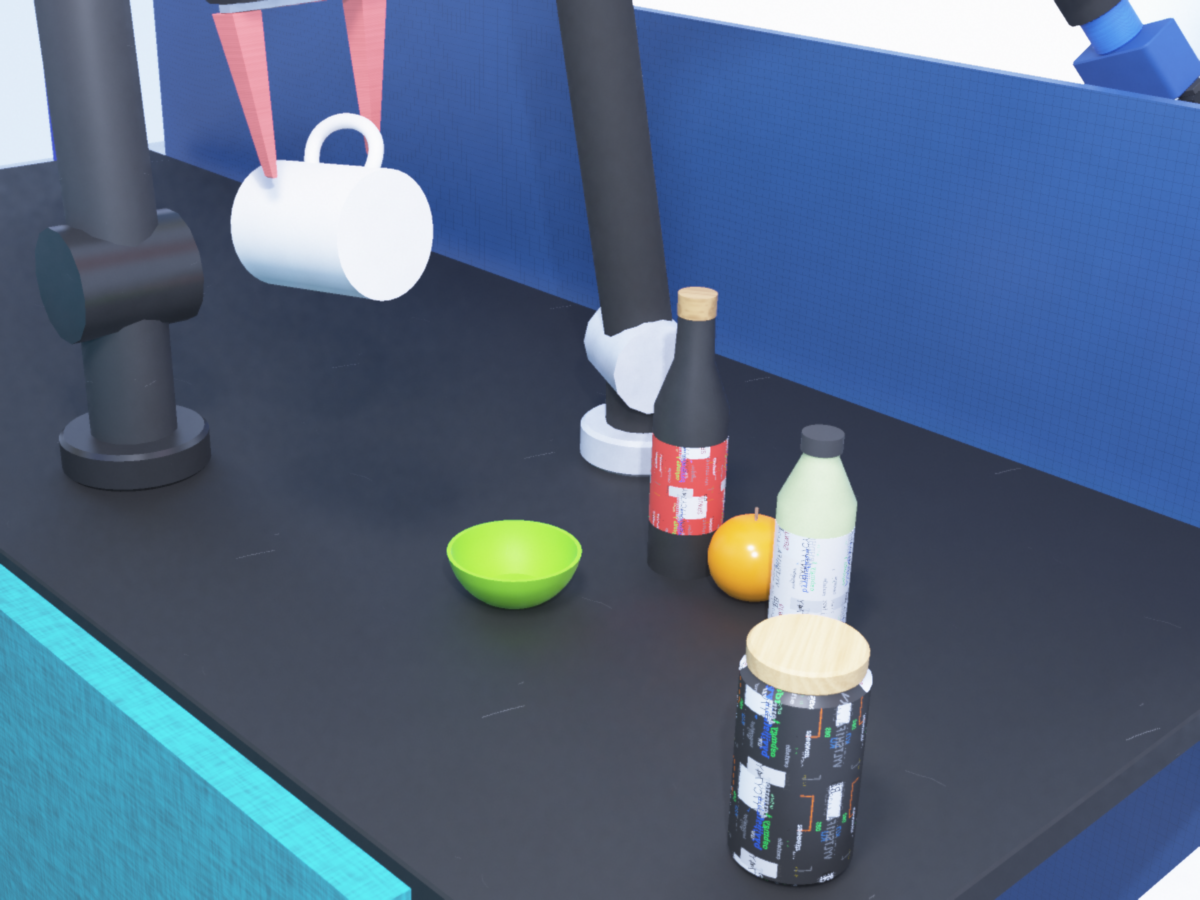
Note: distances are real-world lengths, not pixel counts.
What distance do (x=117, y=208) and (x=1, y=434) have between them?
0.305 meters

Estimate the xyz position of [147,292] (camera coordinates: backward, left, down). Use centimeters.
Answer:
(-135.9, 38.4, -13.4)

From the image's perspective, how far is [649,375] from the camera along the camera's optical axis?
143.0 centimetres

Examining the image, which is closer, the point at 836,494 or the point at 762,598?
the point at 836,494

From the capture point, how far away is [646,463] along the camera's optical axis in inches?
57.29

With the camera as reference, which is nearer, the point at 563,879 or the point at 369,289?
the point at 563,879

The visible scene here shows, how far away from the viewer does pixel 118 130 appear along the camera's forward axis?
132.0 cm

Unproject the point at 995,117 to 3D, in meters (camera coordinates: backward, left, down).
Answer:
(-1.490, -0.368, -0.310)

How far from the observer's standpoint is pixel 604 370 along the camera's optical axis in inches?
57.14

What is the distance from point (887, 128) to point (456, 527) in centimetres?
60.1

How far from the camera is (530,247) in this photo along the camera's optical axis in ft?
6.646

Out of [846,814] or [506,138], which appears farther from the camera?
[506,138]

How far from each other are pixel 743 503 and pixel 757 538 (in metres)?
0.198

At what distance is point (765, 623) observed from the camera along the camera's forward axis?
0.928 m

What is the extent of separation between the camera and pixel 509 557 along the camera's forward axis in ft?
4.205

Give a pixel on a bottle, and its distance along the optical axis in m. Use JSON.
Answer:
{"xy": [688, 446], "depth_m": 1.238}

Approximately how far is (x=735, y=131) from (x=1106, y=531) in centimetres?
61.1

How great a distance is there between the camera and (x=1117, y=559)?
1.337 metres
